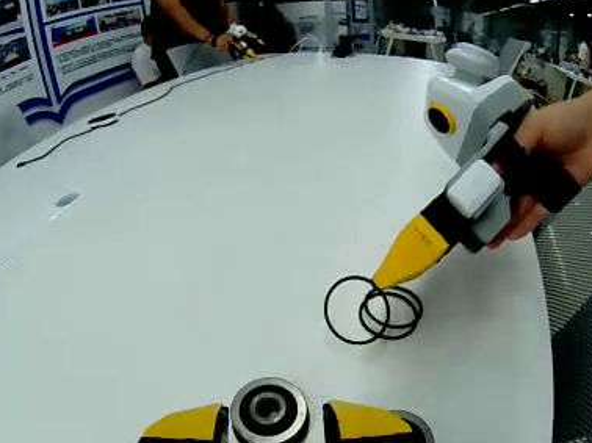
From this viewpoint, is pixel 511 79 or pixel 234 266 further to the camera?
pixel 234 266

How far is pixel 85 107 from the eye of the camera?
1.984m

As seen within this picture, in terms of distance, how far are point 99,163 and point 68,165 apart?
0.345ft

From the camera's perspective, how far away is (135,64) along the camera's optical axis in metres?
1.977

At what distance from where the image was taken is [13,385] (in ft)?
0.556

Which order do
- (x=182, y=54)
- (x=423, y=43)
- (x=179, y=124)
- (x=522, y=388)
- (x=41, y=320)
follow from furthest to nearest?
(x=423, y=43) > (x=182, y=54) > (x=179, y=124) > (x=41, y=320) > (x=522, y=388)

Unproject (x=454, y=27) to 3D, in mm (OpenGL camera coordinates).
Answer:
(2782, 3397, -4564)

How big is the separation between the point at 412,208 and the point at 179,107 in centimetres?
67.8

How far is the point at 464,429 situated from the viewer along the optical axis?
15.0 cm

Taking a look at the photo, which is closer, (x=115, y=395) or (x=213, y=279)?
(x=115, y=395)

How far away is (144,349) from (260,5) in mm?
3049

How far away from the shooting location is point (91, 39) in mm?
1804

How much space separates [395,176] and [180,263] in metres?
0.271

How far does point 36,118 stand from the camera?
162.6 cm

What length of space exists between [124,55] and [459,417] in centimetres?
282.5

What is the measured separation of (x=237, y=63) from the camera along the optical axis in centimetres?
143.7

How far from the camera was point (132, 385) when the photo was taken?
184 millimetres

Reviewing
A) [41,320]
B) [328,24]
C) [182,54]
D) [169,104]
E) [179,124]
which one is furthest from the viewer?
[328,24]

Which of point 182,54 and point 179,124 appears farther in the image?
point 182,54

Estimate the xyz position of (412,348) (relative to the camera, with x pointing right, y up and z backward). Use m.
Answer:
(0.080, -0.083, -0.203)

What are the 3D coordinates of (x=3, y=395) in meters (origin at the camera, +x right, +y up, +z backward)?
(-0.234, -0.134, -0.160)

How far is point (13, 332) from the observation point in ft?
0.707

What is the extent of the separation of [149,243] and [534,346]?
36.0 centimetres
